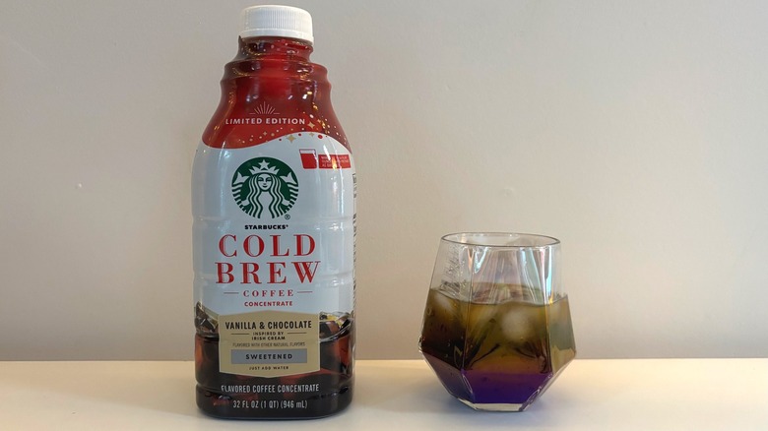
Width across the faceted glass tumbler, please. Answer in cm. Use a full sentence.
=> Edge to edge, the faceted glass tumbler spans 8.1 centimeters.
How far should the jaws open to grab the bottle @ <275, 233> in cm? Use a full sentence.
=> Width-wise, the bottle @ <275, 233> comes in at 8.7 centimeters.
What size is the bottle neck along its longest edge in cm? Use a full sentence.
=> From one end to the other, the bottle neck is roughly 4.0 centimeters.
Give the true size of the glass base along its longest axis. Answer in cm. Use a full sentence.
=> Along its longest axis, the glass base measures 3.9 centimeters.
